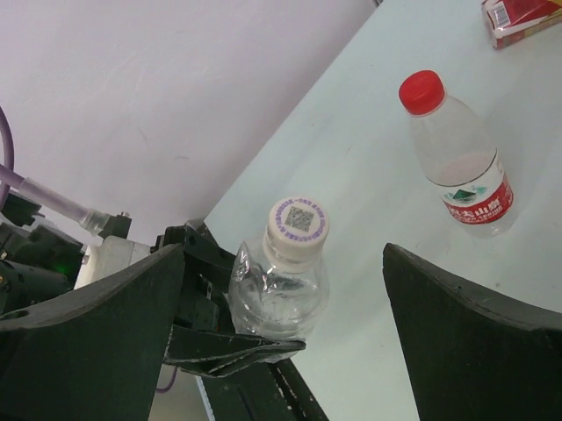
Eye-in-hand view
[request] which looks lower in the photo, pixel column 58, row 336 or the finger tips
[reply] pixel column 58, row 336
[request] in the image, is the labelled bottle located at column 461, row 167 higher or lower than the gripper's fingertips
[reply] higher
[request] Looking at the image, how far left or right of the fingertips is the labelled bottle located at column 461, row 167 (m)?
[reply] right: 0.156 m
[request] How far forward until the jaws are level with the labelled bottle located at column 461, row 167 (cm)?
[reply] 13.8 cm
